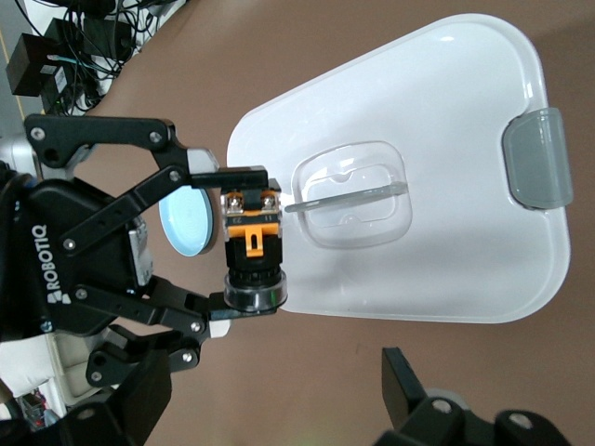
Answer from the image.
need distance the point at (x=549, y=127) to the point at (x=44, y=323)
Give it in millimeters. Straight line: 324 millimeters.
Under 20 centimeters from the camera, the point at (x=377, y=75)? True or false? False.
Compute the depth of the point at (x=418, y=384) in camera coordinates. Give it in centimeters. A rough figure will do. About 12 centimeters.
